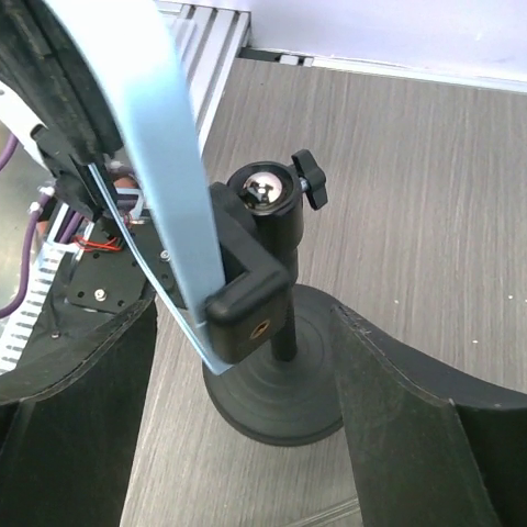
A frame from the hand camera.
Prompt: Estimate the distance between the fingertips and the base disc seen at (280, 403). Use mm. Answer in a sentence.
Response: The base disc seen at (280, 403) is 195 mm away.

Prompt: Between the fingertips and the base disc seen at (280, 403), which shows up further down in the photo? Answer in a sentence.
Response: The base disc seen at (280, 403) is further down in the photo.

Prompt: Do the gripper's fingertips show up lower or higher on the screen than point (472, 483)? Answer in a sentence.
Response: In the photo, the gripper's fingertips appear higher than point (472, 483).

